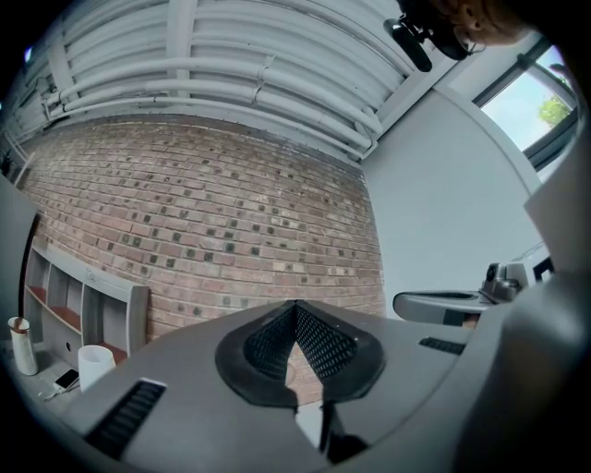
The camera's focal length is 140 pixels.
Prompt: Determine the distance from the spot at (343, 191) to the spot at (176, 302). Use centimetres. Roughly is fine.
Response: 123

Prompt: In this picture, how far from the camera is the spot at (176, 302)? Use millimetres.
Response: 430

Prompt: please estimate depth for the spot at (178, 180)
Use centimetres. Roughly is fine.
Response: 58

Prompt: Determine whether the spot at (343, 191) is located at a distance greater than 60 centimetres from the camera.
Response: yes

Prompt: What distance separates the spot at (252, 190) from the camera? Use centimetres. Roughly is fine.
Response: 73

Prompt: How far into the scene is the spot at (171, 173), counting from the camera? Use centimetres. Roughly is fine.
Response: 57

